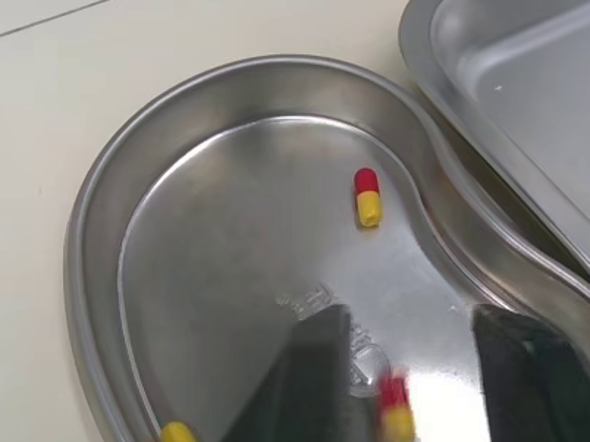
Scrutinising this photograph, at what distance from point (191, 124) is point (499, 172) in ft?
0.309

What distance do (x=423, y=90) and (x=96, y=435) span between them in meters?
0.128

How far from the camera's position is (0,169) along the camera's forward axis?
0.193 meters

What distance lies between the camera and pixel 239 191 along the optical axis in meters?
0.180

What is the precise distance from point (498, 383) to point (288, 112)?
132 mm

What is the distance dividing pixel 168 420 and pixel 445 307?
0.078 m

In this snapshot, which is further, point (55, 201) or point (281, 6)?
point (281, 6)

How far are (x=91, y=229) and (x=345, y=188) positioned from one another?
7.3 cm

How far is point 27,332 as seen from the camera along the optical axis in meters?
0.159

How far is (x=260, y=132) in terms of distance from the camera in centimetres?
19.1

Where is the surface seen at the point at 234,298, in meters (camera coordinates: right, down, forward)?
(-0.016, 0.022, 0.161)

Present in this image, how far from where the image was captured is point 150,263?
168 mm

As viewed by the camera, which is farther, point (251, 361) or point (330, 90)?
point (330, 90)

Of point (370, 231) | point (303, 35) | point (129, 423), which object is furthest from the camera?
point (303, 35)

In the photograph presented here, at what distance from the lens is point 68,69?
0.218 m

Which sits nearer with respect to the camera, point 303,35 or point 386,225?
point 386,225

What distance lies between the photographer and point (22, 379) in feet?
0.497

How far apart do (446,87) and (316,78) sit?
4.2 cm

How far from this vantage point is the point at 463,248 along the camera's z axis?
0.529 feet

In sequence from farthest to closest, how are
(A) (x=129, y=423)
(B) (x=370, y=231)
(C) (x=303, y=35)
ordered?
(C) (x=303, y=35), (B) (x=370, y=231), (A) (x=129, y=423)

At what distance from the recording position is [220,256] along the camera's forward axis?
0.554 feet

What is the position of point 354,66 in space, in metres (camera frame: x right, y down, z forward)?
(0.019, -0.047, 0.182)

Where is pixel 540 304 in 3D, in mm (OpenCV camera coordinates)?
(65, 22, 146)
